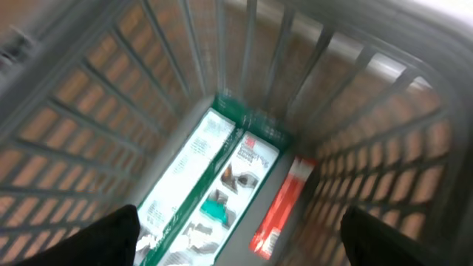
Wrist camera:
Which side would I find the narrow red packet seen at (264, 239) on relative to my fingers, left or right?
Right.
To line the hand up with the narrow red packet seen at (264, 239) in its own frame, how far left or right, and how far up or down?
Right by 0.038 m and down by 0.212 m.
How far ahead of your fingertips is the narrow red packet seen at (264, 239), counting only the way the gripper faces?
0.168 m.
